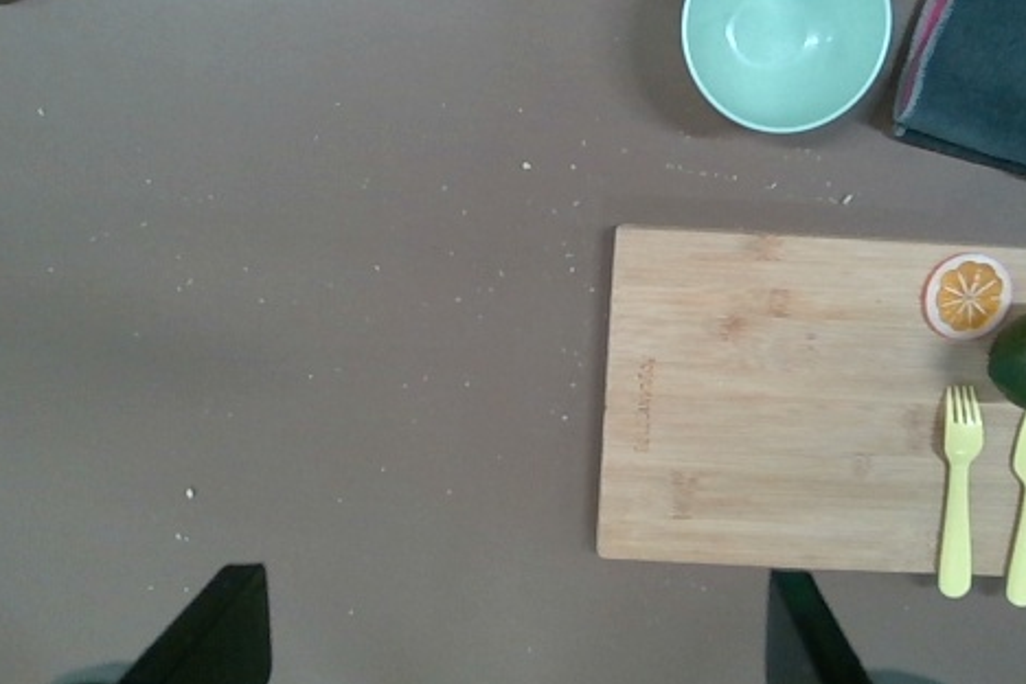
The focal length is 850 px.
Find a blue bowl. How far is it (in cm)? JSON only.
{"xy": [788, 14], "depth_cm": 51.7}
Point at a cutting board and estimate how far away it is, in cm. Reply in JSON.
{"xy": [779, 371], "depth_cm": 56.8}
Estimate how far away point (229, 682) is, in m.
0.133
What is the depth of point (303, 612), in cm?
63.0
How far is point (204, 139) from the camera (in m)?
0.555
